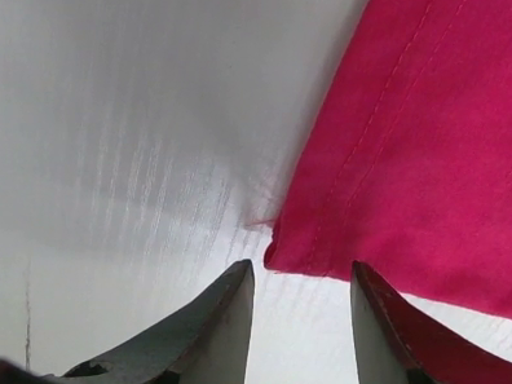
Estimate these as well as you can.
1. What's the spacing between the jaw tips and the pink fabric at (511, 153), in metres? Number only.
0.067
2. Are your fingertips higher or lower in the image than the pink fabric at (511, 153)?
lower
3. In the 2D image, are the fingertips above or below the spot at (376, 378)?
above
